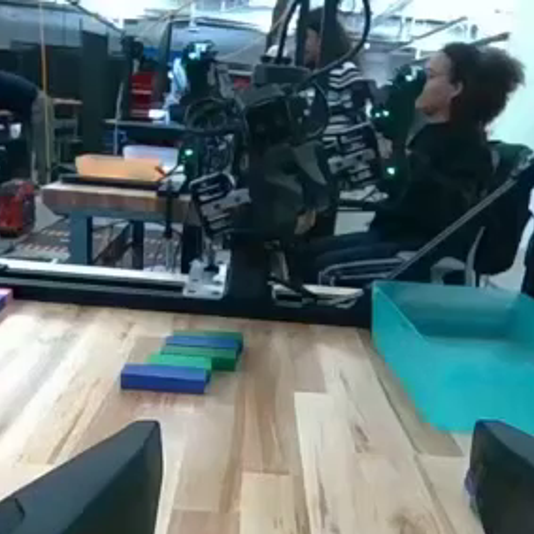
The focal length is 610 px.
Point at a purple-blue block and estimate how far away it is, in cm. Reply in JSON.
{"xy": [157, 378], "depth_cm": 54.9}
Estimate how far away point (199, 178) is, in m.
0.674
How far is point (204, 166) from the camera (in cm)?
67.8
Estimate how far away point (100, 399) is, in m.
0.523
